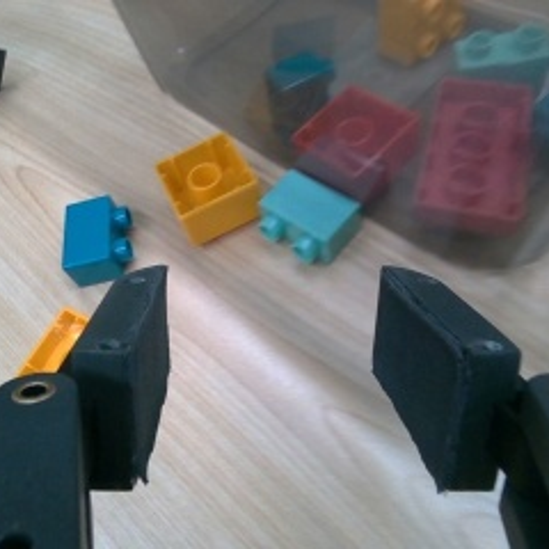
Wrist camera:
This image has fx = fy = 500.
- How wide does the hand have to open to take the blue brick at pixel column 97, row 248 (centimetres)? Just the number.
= 2.4
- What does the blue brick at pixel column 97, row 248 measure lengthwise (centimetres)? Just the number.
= 3.4
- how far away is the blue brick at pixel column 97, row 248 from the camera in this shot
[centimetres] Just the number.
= 18.8
